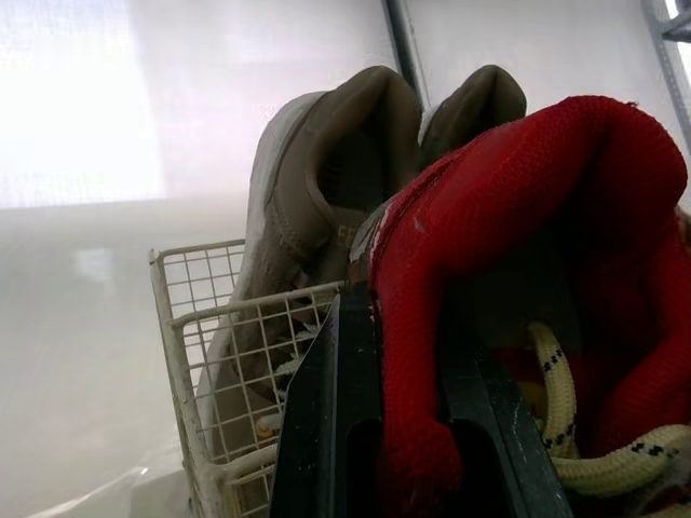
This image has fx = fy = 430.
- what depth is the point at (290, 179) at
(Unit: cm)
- approx. 19.1 centimeters
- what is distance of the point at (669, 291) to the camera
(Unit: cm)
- approx. 7.7 centimeters
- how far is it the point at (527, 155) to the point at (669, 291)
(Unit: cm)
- approx. 4.0 centimeters
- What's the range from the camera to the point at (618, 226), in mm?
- approx. 78 millimeters
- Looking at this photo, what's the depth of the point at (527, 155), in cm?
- approx. 6.7 centimeters
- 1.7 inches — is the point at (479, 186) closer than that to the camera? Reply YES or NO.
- NO
